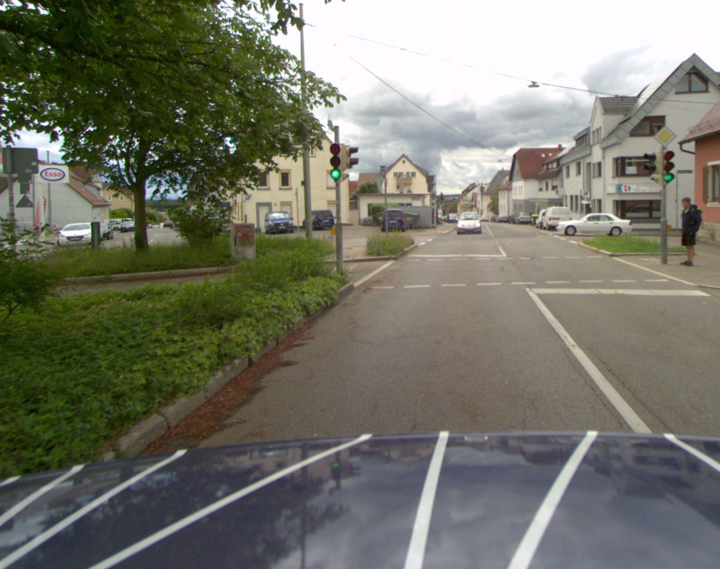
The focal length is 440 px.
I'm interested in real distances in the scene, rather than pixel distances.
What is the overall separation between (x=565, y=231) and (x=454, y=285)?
19305mm

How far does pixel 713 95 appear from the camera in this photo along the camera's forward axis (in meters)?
23.4

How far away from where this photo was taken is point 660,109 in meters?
24.8

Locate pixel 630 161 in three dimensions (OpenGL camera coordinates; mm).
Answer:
(18649, 8261, -26509)

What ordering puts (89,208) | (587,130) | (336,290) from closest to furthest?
(336,290), (587,130), (89,208)

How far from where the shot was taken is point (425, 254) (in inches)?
614

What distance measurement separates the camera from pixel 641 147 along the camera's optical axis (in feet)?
84.4

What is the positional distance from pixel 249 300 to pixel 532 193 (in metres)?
73.1

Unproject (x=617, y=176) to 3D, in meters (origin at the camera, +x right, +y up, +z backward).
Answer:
(17.76, 7.20, -26.75)

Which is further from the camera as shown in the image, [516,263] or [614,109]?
[614,109]

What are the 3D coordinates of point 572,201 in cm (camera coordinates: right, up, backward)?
(2289, 869, -4318)

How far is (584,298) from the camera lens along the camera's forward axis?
739cm

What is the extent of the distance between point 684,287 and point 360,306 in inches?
257

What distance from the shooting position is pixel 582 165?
39.4 m

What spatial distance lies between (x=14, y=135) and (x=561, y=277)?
9.63 meters

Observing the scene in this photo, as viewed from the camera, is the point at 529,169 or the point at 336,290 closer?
the point at 336,290

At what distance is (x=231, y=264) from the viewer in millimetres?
12405

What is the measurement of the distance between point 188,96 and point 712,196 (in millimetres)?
18870

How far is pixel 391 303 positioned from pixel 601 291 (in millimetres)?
4060

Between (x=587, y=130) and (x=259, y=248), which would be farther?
(x=587, y=130)

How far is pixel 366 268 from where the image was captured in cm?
1221

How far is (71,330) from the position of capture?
604 centimetres

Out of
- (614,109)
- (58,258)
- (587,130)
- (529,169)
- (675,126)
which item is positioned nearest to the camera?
(58,258)
